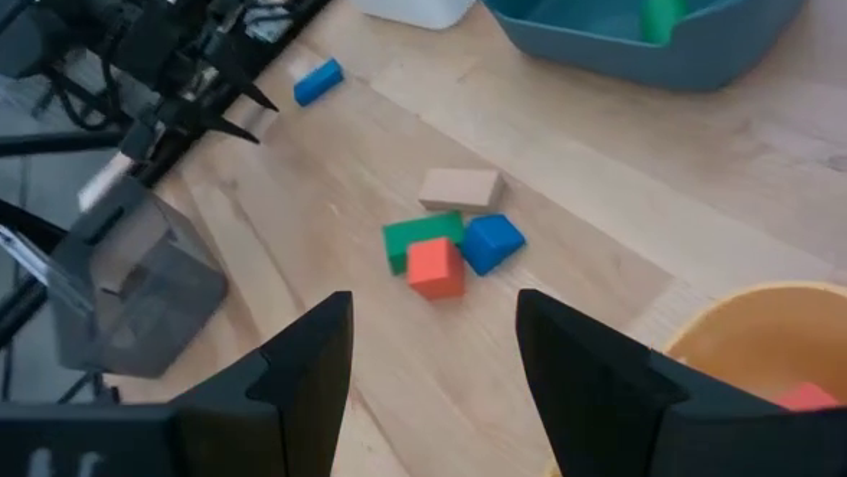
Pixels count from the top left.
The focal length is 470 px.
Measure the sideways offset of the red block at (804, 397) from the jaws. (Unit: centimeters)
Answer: right by 13.9
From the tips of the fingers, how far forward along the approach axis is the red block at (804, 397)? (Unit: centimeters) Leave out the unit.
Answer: 3.9
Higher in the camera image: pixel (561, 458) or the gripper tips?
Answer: the gripper tips
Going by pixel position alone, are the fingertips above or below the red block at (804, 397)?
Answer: above
